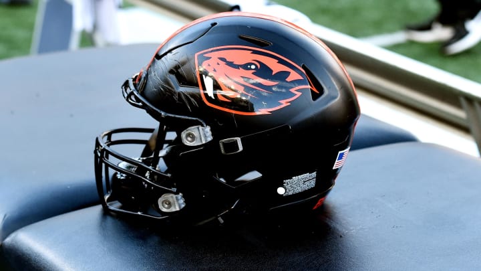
1. Quick one: depth of the beaver logo decal, in inches?
roughly 44.3 in
2. Along the viewing direction, how far away is the black football helmet, in inches?
roughly 44.5 in
3. The spot at <252, 96> is how far from the camera, in inches?
roughly 44.3 in
4. Distance between the spot at <252, 96> and the beaver logo decal at <248, 79> please
Report lengths in inches.
roughly 0.8 in
5. Measure how far the black football helmet at <230, 124> and the spot at <447, 99> are from each other. Report lengths in inches.
roughly 24.3 in
6. Would the spot at <447, 99> be farther from the viewpoint than the spot at <298, 215>? (Y/N)
Y
7. How far does the camera sit from the spot at <396, 183>, in inches?
roughly 50.5 in
